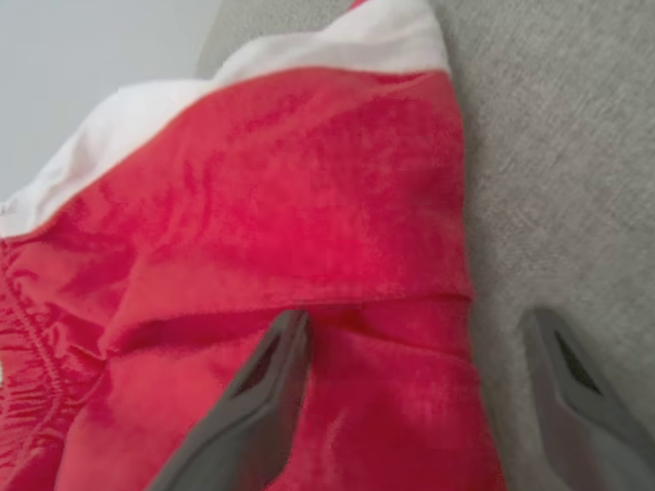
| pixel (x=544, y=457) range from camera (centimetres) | 8.3 |
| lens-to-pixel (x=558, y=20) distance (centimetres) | 10.1 |
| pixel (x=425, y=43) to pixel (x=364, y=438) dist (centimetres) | 8.5 |
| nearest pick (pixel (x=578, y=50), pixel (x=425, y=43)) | pixel (x=578, y=50) |
